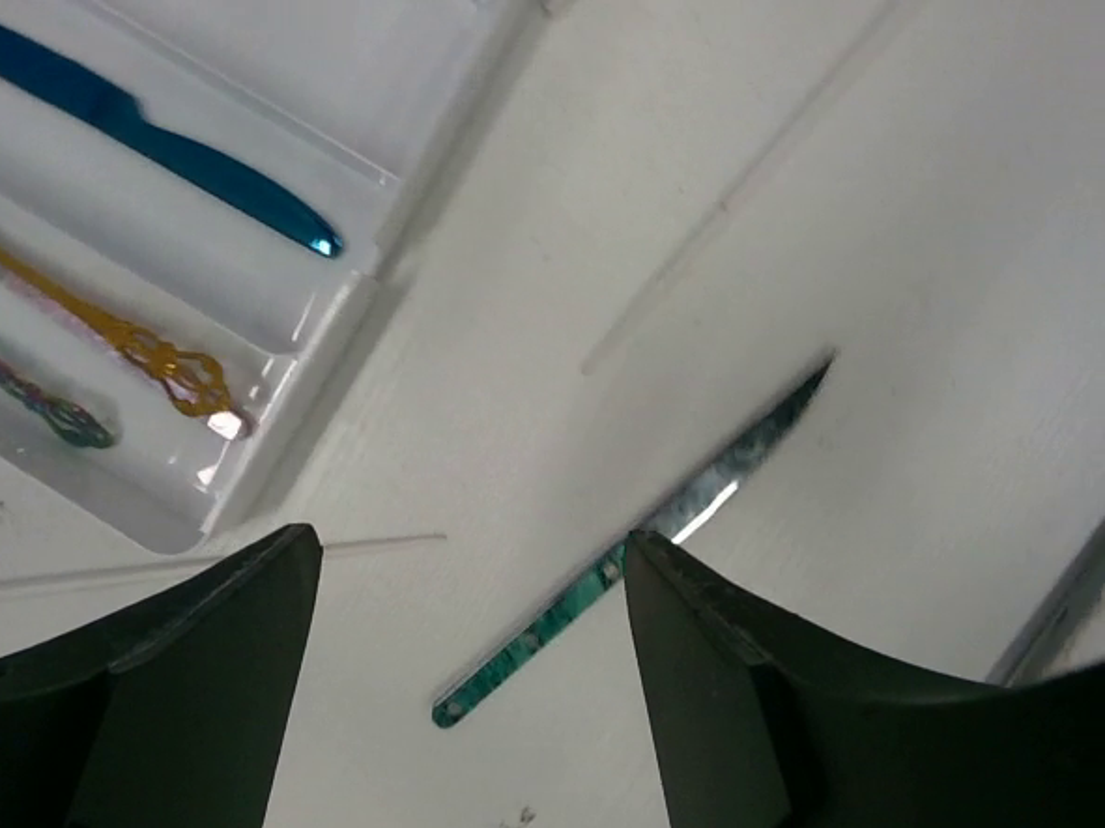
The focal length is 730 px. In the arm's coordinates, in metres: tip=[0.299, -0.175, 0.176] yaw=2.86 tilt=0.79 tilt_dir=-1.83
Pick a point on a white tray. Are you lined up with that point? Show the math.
White tray: pixel (339, 98)
Where the gripper would land, going straight down: (498, 466)
Gap right in the image ≈ -0.063 m
Gap up in the image ≈ 0.149 m
Image right, in the arm's axes = (cos(yaw), sin(yaw)) = (cos(2.86), sin(2.86)) = (-0.961, 0.278)
Image up, in the arm's axes = (-sin(yaw), cos(yaw)) = (-0.278, -0.961)
Move = gap right × image right + gap up × image up = -0.063 × (-0.961, 0.278) + 0.149 × (-0.278, -0.961) = (0.019, -0.161) m
New position = tip + move = (0.299, -0.175) + (0.019, -0.161) = (0.318, -0.336) m
Distance to move = √(0.019² + (-0.161)²) = 0.162 m
Lined up (within 0.02 m)? 0.162 ≥ 0.02, so no
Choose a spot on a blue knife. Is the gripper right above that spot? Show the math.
Blue knife: pixel (43, 73)
Where the gripper would land, going straight down: (498, 466)
Gap right in the image ≈ -0.181 m
Gap up in the image ≈ 0.159 m
Image right, in the arm's axes = (cos(yaw), sin(yaw)) = (cos(2.86), sin(2.86)) = (-0.961, 0.278)
Image up, in the arm's axes = (-sin(yaw), cos(yaw)) = (-0.278, -0.961)
Move = gap right × image right + gap up × image up = -0.181 × (-0.961, 0.278) + 0.159 × (-0.278, -0.961) = (0.130, -0.203) m
New position = tip + move = (0.299, -0.175) + (0.130, -0.203) = (0.429, -0.378) m
Distance to move = √(0.130² + (-0.203)²) = 0.241 m
Lined up (within 0.02 m)? 0.241 ≥ 0.02, so no
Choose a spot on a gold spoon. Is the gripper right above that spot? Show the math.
Gold spoon: pixel (189, 374)
Where the gripper would land, going straight down: (498, 466)
Gap right in the image ≈ -0.122 m
Gap up in the image ≈ 0.039 m
Image right, in the arm's axes = (cos(yaw), sin(yaw)) = (cos(2.86), sin(2.86)) = (-0.961, 0.278)
Image up, in the arm's axes = (-sin(yaw), cos(yaw)) = (-0.278, -0.961)
Move = gap right × image right + gap up × image up = -0.122 × (-0.961, 0.278) + 0.039 × (-0.278, -0.961) = (0.106, -0.071) m
New position = tip + move = (0.299, -0.175) + (0.106, -0.071) = (0.405, -0.246) m
Distance to move = √(0.106² + (-0.071)²) = 0.128 m
Lined up (within 0.02 m)? 0.128 ≥ 0.02, so no
